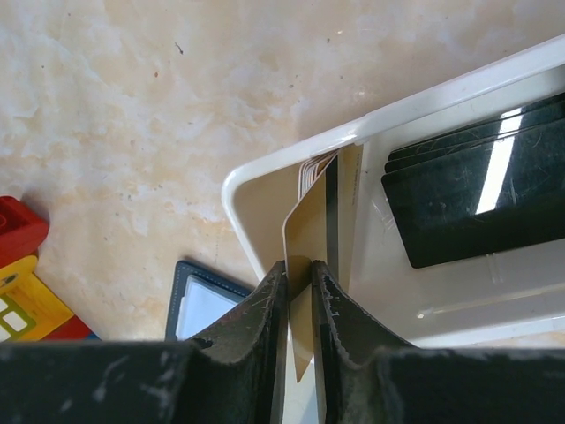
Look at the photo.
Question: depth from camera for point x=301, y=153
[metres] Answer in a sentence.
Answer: Looking through the camera, point x=301, y=153 is about 0.138 metres away.

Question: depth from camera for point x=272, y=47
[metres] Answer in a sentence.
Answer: Looking through the camera, point x=272, y=47 is about 0.193 metres away.

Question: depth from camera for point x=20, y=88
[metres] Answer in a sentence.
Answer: Looking through the camera, point x=20, y=88 is about 0.264 metres away.

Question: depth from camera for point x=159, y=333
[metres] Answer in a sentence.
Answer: Looking through the camera, point x=159, y=333 is about 0.304 metres away.

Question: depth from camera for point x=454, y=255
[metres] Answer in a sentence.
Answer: Looking through the camera, point x=454, y=255 is about 0.188 metres away.

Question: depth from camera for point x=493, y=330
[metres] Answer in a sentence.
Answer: Looking through the camera, point x=493, y=330 is about 0.135 metres away.

